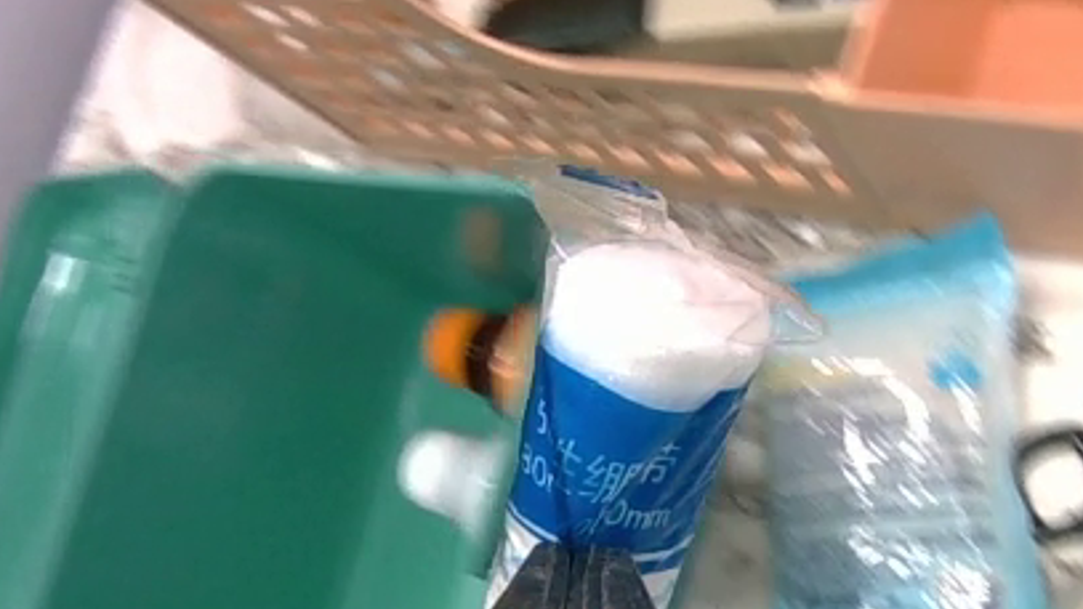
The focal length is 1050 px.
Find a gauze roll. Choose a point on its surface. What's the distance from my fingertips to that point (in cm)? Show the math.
Where the fingertips would meet: pixel (577, 564), depth ≈ 14.9 cm
Gauze roll: pixel (653, 344), depth ≈ 12.8 cm
Forward = object depth − fingertip depth = 12.8 − 14.9 = -2.1 cm
Right of the fingertips ≈ 1.0 cm
Down from the fingertips ≈ -2.9 cm
Distance = √(forward² + right² + down²) = √((-2.1)² + 1.0² + (-2.9)²) = 3.7 cm
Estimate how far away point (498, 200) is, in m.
0.27
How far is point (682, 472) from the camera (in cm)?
14.1
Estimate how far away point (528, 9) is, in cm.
35.1
